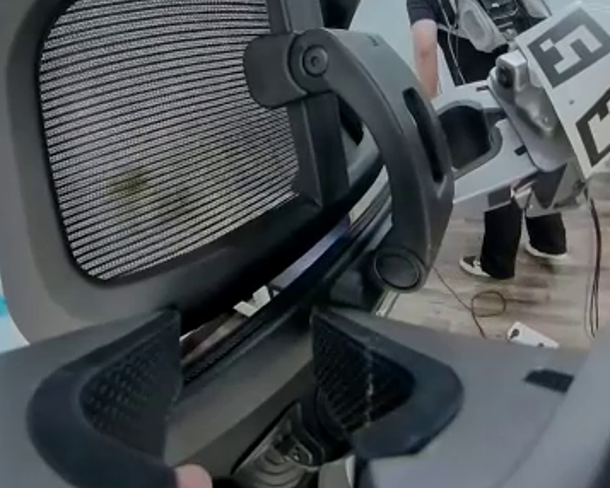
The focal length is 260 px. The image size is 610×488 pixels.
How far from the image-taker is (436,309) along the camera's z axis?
1.29 meters

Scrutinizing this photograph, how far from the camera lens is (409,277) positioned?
12.4cm

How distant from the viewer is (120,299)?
0.280ft

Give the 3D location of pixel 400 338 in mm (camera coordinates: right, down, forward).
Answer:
(27, 27, 75)

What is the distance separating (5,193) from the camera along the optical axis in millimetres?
52

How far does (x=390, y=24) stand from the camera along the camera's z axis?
1729 millimetres

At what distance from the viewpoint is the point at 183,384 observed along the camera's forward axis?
0.281ft

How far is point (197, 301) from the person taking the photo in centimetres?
10.0

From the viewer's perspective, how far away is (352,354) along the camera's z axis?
0.08 m

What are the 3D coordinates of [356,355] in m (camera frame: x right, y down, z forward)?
(0.016, 0.034, 0.080)

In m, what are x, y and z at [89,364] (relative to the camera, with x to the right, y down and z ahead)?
(-0.049, 0.033, 0.049)

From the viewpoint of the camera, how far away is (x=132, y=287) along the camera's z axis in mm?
87
